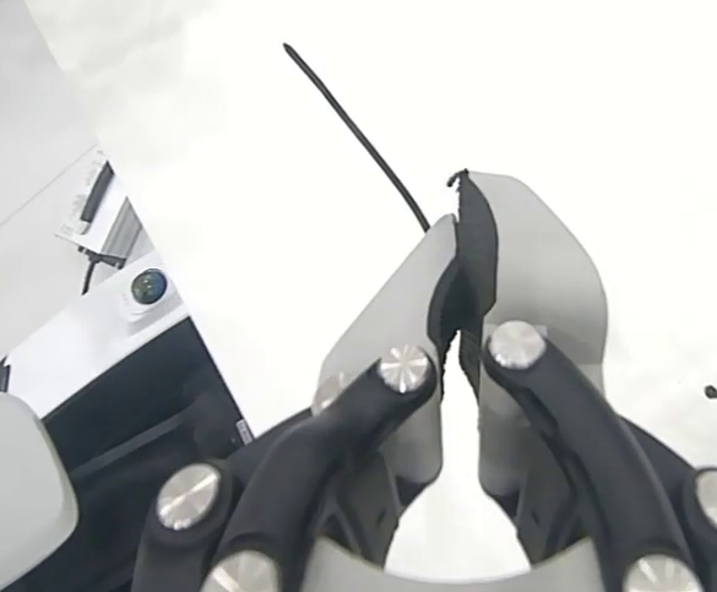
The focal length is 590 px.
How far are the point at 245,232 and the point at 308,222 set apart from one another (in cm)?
4.5

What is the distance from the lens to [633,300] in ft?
0.90

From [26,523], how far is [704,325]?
0.50 m

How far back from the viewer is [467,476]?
30.3 cm

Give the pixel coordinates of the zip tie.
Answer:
(359, 139)

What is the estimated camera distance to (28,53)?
1573 mm

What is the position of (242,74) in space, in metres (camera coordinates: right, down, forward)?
(-0.078, -0.159, 0.394)

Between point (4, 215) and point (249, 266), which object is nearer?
point (249, 266)

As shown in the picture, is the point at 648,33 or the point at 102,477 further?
the point at 102,477

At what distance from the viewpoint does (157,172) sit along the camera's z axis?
0.41 m

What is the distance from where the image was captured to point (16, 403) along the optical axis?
552 millimetres

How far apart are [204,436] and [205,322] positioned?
52.2cm

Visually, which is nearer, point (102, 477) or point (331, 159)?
point (331, 159)

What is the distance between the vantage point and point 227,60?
0.40 m

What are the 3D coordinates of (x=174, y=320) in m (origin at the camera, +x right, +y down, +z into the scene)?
(-0.228, 0.024, 0.795)

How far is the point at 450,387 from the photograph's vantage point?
311mm

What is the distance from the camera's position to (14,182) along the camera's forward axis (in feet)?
5.06

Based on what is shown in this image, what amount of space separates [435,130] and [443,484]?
0.20 m
